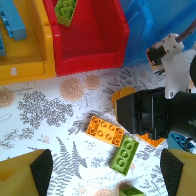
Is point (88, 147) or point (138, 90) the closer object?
point (88, 147)

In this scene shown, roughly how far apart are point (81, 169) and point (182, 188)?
0.22m

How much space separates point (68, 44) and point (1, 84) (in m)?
0.13

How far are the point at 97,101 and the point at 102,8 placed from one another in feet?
0.56

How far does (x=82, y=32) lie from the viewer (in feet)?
1.01

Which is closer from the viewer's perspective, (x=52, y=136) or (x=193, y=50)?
(x=52, y=136)

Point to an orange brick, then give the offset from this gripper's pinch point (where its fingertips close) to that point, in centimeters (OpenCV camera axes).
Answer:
[106, 131], offset (0.8, 2.1, 17.4)

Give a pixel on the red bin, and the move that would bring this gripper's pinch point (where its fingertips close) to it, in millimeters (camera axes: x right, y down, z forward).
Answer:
(90, 49), offset (-20, -128, 213)

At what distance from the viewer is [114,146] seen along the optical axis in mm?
288

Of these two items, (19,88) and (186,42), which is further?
(186,42)

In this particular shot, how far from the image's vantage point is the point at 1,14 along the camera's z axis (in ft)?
0.79

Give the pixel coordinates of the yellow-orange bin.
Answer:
[12,69]

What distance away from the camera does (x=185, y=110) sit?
0.590ft

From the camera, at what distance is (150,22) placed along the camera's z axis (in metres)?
0.23

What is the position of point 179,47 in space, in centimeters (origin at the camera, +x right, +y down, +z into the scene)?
(9.9, -6.1, 18.9)

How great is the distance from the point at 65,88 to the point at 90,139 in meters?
0.10

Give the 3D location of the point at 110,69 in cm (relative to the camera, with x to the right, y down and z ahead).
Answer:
(2.4, -5.7, 31.6)

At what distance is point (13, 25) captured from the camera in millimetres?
235

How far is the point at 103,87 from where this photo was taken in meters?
0.30

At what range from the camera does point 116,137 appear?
27.6 cm

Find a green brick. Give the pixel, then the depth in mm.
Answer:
[125, 153], 284 mm
